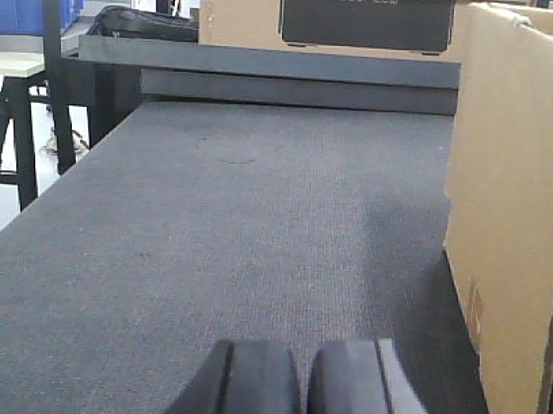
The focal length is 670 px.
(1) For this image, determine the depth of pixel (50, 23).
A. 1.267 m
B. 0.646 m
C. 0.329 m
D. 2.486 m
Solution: A. 1.267 m
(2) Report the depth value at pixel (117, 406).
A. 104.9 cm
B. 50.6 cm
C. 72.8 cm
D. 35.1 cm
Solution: D. 35.1 cm
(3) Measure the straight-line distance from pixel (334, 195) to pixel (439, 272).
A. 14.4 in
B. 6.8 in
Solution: B. 6.8 in
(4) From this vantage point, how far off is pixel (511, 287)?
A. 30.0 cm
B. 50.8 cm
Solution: A. 30.0 cm
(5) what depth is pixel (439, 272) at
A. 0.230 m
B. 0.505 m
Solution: B. 0.505 m
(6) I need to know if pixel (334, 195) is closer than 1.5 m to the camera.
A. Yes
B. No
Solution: A. Yes
